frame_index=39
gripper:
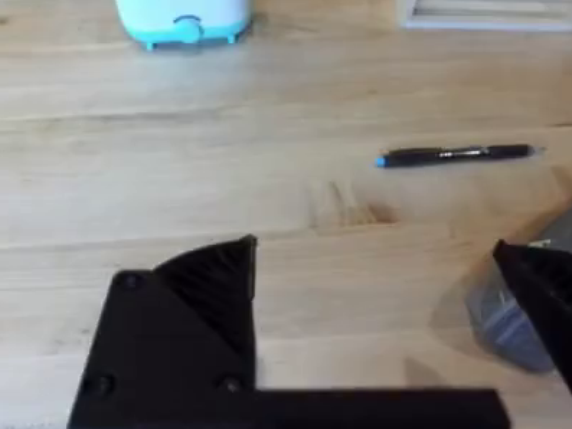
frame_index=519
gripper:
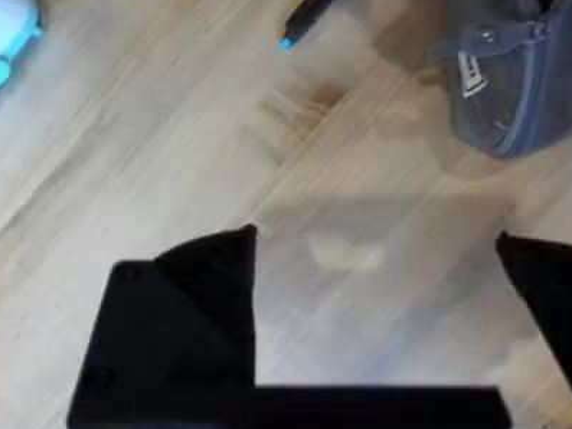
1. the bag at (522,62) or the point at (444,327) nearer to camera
The bag at (522,62).
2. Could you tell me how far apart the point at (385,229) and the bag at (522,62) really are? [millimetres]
141 millimetres.
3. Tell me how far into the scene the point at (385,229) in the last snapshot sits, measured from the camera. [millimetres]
378 millimetres.
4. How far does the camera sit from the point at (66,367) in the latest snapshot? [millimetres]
408 millimetres.
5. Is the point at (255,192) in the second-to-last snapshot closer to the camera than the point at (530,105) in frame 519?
Nope.
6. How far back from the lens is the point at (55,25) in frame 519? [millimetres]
424 millimetres.
